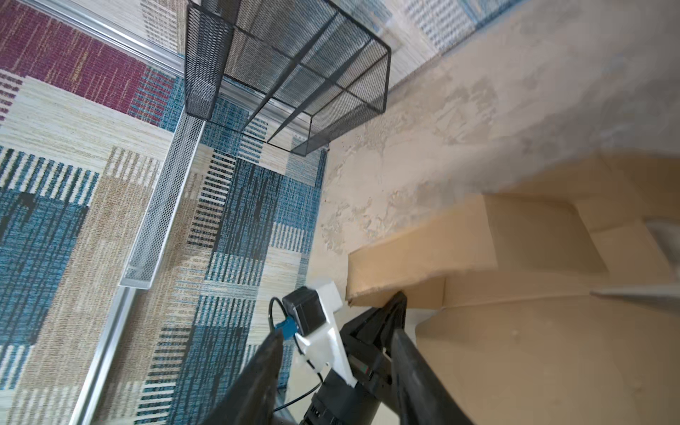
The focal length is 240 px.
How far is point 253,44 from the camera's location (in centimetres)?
52.3

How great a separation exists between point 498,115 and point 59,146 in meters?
0.806

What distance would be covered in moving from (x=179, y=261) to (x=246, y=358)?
0.992 feet

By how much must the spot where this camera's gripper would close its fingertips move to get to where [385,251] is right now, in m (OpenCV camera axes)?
(0.043, -0.017, 0.109)

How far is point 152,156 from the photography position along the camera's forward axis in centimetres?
57.5

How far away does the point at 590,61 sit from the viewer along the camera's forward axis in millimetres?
255

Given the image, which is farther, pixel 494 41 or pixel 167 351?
pixel 167 351

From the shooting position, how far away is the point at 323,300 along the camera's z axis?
216mm

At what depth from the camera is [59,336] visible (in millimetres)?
466

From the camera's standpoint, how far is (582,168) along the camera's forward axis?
0.783 ft

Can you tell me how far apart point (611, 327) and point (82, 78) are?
0.919 meters

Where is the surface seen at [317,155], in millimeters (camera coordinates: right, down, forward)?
(-63, -176, 828)

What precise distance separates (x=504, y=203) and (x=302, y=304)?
0.166m

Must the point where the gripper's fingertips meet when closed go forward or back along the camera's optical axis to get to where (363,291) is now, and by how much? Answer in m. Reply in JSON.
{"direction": "forward", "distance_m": 0.118}

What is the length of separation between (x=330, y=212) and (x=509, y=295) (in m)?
0.443

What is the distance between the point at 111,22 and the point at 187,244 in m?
0.493

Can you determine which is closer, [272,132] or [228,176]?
[228,176]

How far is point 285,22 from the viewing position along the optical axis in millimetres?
469

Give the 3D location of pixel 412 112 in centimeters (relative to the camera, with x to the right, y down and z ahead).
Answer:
(14.9, -17.8, 47.0)

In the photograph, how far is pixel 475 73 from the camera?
36.9 centimetres

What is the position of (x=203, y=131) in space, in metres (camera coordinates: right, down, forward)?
(-0.356, -0.198, 0.645)

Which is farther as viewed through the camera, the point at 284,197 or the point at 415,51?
the point at 284,197

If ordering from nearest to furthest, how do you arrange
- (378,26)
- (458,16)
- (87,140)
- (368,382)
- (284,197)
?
1. (368,382)
2. (458,16)
3. (378,26)
4. (87,140)
5. (284,197)

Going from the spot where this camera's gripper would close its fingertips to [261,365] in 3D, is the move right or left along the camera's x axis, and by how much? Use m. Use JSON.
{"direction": "left", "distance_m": 0.022}

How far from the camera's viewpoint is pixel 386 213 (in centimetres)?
46.1

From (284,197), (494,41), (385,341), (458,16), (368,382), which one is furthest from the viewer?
(284,197)

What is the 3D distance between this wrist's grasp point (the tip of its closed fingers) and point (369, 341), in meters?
0.165
